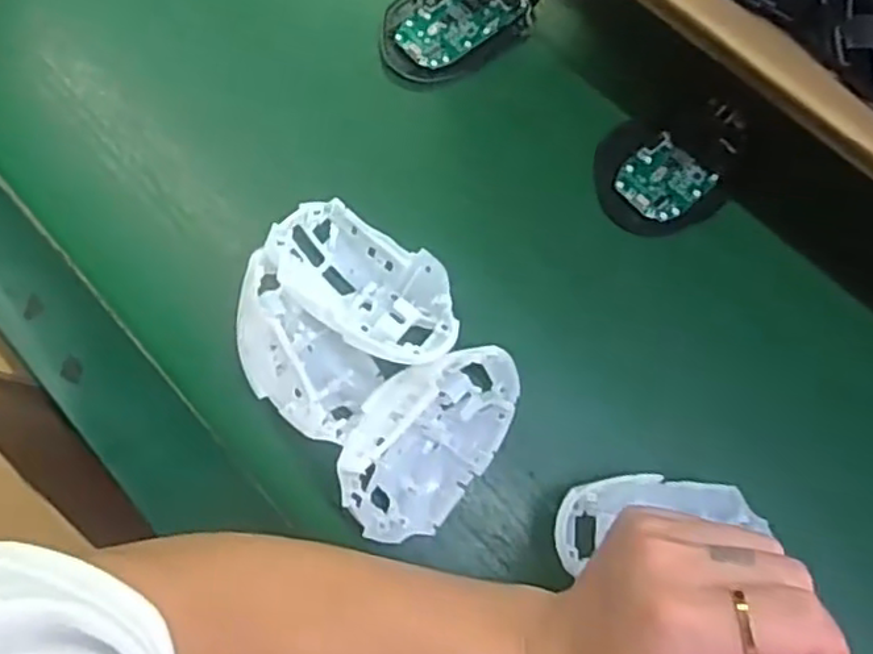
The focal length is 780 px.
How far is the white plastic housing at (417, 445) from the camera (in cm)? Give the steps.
Edge pixels: (509, 355), (363, 536)
Actual size: about 12.3 cm
Apparent size = sqrt((509 - 363)^2 + (536 - 355)^2) = 233 px
Distance = focal length * actual size / apparent size = 780 * 12.3 / 233 = 41.2 cm
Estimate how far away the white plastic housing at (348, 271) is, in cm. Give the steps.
Edge pixels: (271, 227), (457, 337)
Actual size: about 12.5 cm
Apparent size = sqrt((457 - 271)^2 + (337 - 227)^2) = 216 px
Distance = focal length * actual size / apparent size = 780 * 12.5 / 216 = 45.1 cm
